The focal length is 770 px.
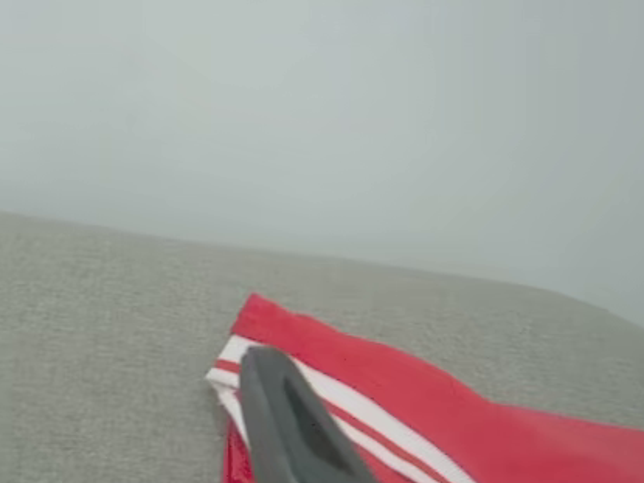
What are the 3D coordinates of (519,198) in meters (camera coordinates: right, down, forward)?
(0.120, -0.025, 0.542)

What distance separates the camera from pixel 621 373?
40.3 cm

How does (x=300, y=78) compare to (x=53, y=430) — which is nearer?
(x=53, y=430)

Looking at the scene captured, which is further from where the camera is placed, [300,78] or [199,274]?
[300,78]

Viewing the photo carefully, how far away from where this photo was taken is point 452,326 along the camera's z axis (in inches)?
15.48

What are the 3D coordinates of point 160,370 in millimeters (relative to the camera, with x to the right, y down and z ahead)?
(-61, 49, 292)

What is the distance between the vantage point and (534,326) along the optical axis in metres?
0.421

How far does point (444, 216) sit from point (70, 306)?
294 millimetres

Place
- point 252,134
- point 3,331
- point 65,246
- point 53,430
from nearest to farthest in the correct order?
point 53,430 → point 3,331 → point 65,246 → point 252,134

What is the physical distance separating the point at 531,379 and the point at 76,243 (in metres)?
0.220

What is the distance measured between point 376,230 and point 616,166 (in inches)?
5.78

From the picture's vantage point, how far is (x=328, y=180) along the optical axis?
51.3 cm

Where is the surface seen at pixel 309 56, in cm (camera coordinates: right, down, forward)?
(-1.0, -10.6, 47.2)

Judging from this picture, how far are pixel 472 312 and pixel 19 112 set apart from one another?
286 millimetres

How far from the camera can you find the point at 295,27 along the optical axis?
0.463m

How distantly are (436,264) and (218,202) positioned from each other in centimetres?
15.7

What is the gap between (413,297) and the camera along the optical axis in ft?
1.335

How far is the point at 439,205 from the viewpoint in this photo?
1.754ft

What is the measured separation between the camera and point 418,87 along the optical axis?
49.4 centimetres

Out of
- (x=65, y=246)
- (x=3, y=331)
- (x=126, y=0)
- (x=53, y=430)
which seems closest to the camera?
(x=53, y=430)

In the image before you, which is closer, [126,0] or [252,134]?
[126,0]

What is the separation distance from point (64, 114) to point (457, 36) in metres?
0.231

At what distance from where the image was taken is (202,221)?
1.678ft
